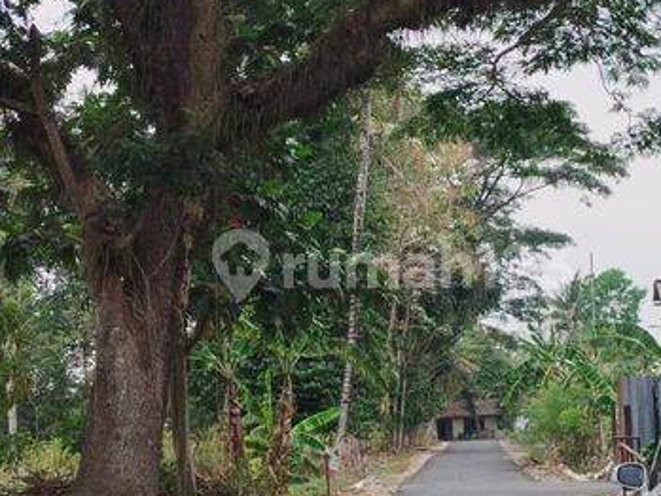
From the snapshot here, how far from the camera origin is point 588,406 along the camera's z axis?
37156mm

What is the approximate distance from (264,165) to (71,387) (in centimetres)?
2537

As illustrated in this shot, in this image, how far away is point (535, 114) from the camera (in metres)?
17.6

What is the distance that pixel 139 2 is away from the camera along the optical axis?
1442 centimetres

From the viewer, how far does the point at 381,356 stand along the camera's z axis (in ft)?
102

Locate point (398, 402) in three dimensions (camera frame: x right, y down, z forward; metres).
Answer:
(2.81, 6.35, 55.13)

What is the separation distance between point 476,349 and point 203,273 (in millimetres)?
45242

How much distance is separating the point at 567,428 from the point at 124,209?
25.6 meters

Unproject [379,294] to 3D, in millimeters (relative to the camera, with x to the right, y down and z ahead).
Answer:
(761, 716, 20698)

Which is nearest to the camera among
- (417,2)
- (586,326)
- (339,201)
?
(417,2)

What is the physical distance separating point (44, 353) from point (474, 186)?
19.1 metres

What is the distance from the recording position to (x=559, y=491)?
91.9 ft

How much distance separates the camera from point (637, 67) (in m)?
16.8

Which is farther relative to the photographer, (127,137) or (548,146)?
(548,146)

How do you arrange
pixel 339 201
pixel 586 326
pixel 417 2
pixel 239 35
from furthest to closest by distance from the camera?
1. pixel 586 326
2. pixel 339 201
3. pixel 239 35
4. pixel 417 2

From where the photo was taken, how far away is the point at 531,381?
50985mm

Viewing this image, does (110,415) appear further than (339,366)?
No

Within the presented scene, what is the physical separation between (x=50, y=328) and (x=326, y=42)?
1198 inches

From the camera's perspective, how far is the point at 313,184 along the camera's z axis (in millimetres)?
35332

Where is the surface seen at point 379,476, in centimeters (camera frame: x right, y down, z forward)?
(134, 620, 3640)

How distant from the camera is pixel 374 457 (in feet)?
154

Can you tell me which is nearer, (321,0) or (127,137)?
(127,137)

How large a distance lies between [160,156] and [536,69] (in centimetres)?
603
